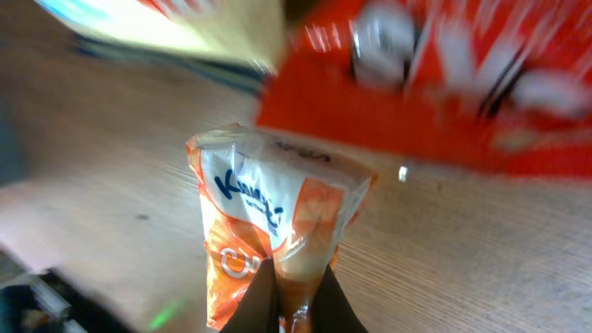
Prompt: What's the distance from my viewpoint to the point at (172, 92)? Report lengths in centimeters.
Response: 17.6 centimeters from the camera.

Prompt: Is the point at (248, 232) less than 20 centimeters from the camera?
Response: Yes

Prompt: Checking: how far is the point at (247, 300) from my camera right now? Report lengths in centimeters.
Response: Its depth is about 6.7 centimeters.

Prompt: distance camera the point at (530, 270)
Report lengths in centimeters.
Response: The depth is 10.8 centimeters.

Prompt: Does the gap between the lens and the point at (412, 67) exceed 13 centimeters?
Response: No

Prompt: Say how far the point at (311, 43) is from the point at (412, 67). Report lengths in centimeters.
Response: That's roughly 2.6 centimeters.

